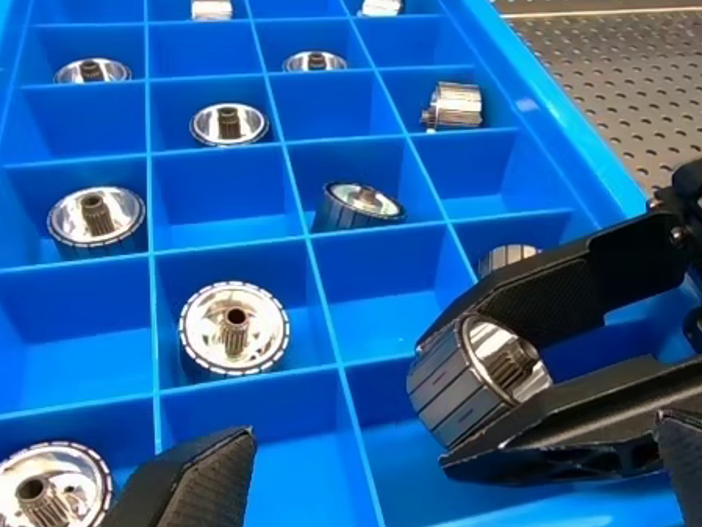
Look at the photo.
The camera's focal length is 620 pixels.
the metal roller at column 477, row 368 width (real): 3 cm
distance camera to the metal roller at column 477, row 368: 14 cm
